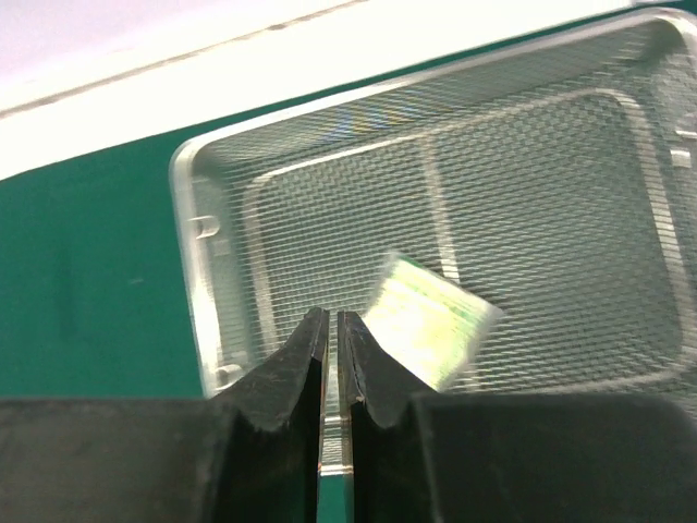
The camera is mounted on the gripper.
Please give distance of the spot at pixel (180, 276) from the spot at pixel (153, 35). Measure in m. 0.236
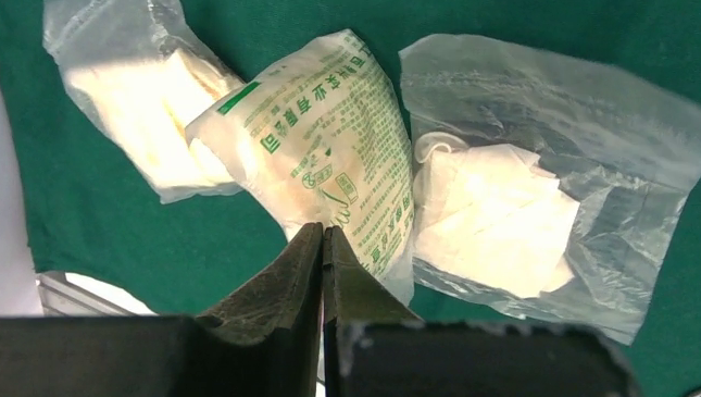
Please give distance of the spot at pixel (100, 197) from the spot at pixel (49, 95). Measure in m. 0.069
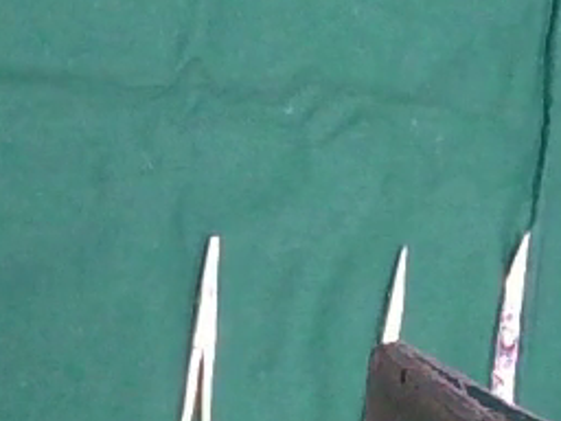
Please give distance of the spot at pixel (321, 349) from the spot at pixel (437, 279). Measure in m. 0.060
